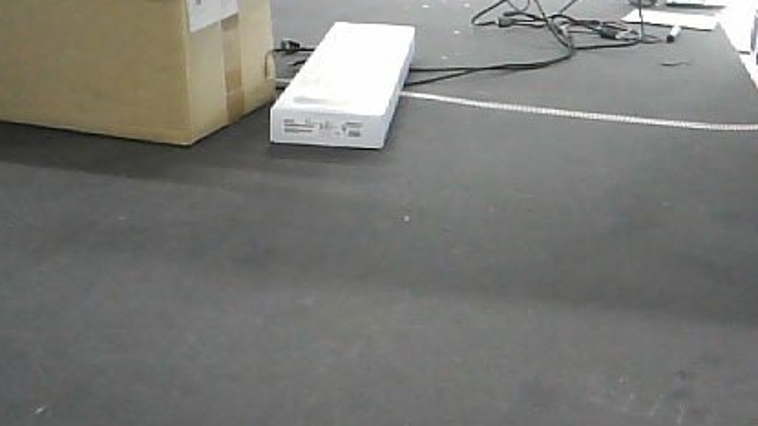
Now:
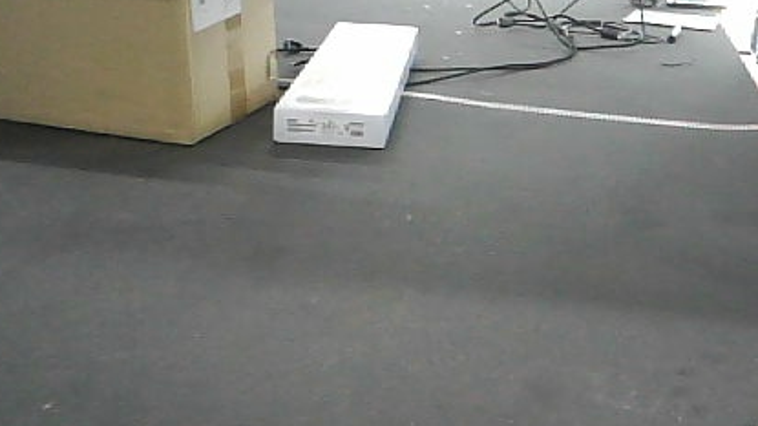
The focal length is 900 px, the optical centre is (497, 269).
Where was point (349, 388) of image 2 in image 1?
[345, 391]
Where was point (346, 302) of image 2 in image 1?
[342, 304]
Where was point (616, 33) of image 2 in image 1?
[615, 33]
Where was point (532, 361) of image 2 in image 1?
[530, 363]
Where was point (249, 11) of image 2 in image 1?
[246, 11]
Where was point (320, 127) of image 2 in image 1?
[317, 127]
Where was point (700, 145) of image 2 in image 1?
[699, 145]
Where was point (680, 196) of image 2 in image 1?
[679, 196]
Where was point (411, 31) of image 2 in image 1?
[410, 31]
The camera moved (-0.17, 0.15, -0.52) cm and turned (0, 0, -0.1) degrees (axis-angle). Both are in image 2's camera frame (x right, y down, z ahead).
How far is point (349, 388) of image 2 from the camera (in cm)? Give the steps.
Same point in image 1: (345, 391)
Lens distortion: small
With the camera's turn undone = (345, 391) rotated by (0, 0, 0.1) degrees = (345, 391)
Parallax in x = 345 − 349 = -4 px, too small to triangulate
Estimated depth ≈ 64.1 cm
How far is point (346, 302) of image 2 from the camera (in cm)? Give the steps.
Same point in image 1: (342, 304)
Lens distortion: small
With the camera's turn undone = (342, 304) rotated by (0, 0, 0.1) degrees = (342, 304)
Parallax in x = 342 − 346 = -4 px, too small to triangulate
Estimated depth ≈ 76.0 cm
